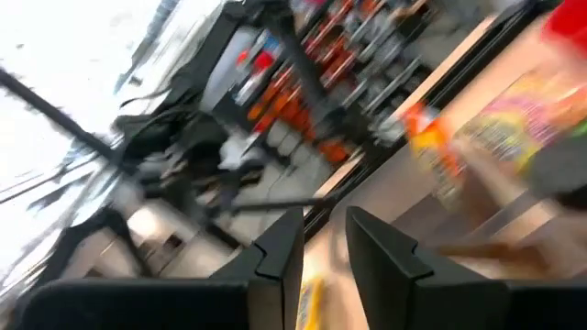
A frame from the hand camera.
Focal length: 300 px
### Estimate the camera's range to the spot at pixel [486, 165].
376 millimeters.

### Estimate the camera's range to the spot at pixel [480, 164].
391 millimeters.

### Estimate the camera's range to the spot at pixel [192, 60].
496 millimeters.

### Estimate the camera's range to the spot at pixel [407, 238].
77 millimeters.

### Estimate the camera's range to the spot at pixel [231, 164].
439 millimeters.

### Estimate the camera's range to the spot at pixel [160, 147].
453 millimeters.

